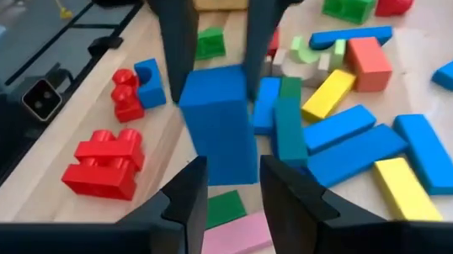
Input: Would the fingertips undershoot the level of the blue block at (431, 163) were the gripper moved 5 centimetres forward along its axis? (Y/N)
Output: Y.
Input: Please determine whether the green block at (226, 206) is within 5.5 centimetres of the gripper's fingertips in straight-line distance. (Y/N)
Output: N.
Input: If the goal is clearance from the blue block at (431, 163), is the correct sideways move for the gripper right or left?
Output: left
Input: If the blue block at (431, 163) is your reference, is the green block at (226, 206) up or down in this image?
Output: down
